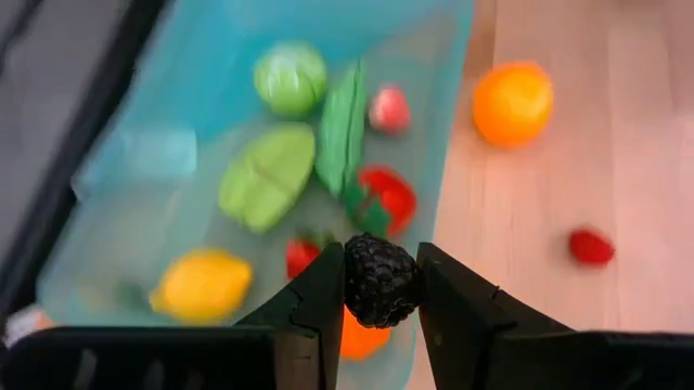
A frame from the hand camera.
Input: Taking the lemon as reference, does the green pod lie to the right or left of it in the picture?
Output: right
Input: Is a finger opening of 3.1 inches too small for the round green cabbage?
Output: Nope.
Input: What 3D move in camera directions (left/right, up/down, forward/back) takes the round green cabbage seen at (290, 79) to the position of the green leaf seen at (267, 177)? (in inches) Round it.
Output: 0 left; 3 down; 1 back
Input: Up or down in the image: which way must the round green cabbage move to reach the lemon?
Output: down
